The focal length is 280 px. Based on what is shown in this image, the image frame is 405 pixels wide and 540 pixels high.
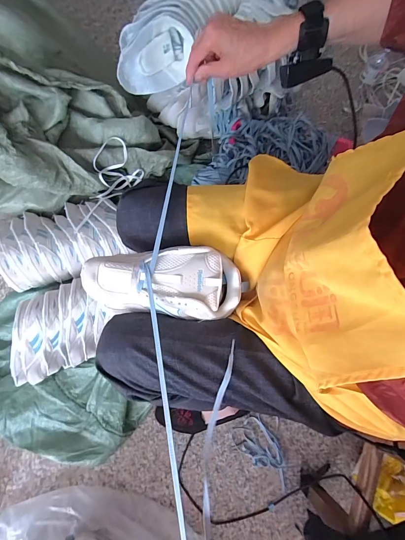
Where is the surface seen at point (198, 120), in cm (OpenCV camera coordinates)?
(-1.1, -45.8, 86.9)

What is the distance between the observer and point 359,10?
14.40 inches

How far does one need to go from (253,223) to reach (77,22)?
1.244m

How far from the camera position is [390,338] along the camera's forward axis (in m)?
0.226

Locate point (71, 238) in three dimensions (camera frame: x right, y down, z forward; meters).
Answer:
(-0.335, -0.080, 0.727)

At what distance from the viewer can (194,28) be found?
0.802 metres

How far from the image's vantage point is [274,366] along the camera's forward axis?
0.373 m

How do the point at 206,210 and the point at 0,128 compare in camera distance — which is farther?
the point at 0,128

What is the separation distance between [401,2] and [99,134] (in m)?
0.708

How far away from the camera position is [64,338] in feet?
2.263

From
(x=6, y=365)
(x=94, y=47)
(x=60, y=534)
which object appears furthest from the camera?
(x=94, y=47)

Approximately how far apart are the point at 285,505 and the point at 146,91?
117.0 centimetres

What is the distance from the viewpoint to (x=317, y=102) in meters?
1.052

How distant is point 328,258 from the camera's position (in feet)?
0.807

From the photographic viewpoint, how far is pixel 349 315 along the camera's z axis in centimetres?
26.3

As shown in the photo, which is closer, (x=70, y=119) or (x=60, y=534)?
(x=60, y=534)

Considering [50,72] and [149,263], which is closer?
[149,263]

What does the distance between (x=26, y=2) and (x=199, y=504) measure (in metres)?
1.499

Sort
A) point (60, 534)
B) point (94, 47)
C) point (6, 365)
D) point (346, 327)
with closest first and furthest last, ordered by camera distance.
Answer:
1. point (346, 327)
2. point (60, 534)
3. point (6, 365)
4. point (94, 47)

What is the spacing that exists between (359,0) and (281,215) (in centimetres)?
28.0

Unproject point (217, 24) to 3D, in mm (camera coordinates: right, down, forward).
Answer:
(20, -340, 393)

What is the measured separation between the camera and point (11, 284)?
743 mm

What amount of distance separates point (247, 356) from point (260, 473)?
21.21 inches
